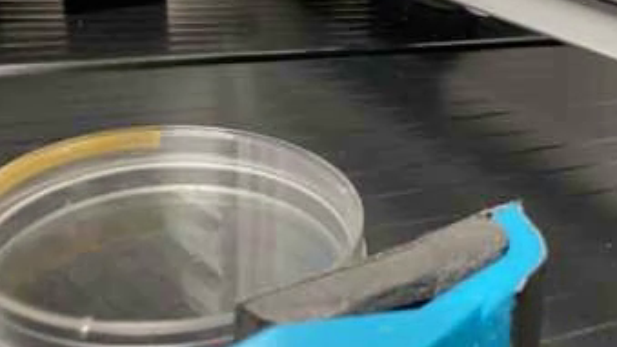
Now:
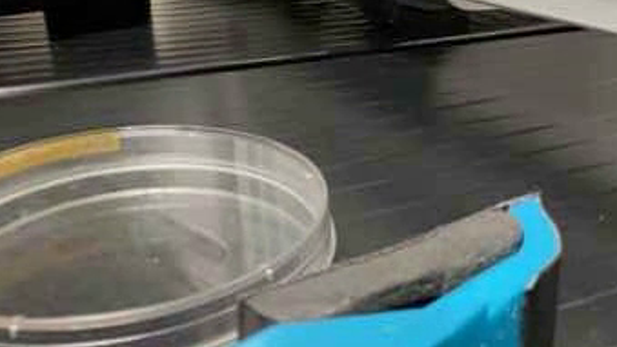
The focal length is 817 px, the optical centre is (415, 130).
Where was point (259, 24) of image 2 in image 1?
[273, 10]
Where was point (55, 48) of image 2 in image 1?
[69, 23]
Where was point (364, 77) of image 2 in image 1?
[381, 78]
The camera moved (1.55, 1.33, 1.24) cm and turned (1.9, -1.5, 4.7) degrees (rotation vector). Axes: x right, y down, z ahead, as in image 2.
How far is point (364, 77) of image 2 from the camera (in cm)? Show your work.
Match in image 1: (381, 78)
Lens distortion: small
With the camera's turn undone = (381, 78) rotated by (-1.9, 1.5, -4.7) degrees = (399, 107)
Parallax in x = 399 - 364 = 35 px
Pixels from centre = 399 - 415 = -16 px
Depth = (focal length * move right - pixels from centre * move ahead) / parallax = (817 * 1.55 - (-16) * 1.24) / 35 = (1266.35 - (-19.84)) / 35 = 1286.19 / 35 = 36.7 cm
